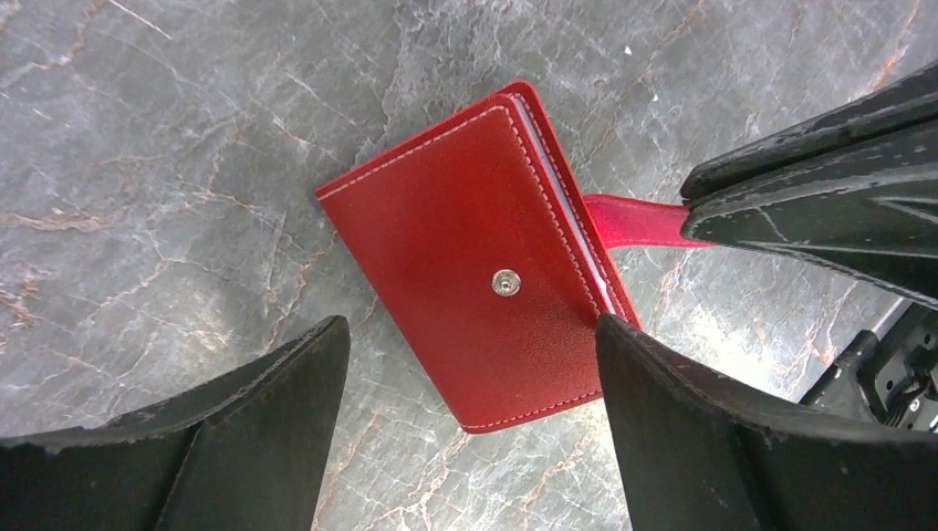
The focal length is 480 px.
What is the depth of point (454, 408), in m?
0.175
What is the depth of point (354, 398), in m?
0.179
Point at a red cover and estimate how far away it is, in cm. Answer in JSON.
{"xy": [454, 210], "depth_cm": 14.6}
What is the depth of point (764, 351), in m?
0.254
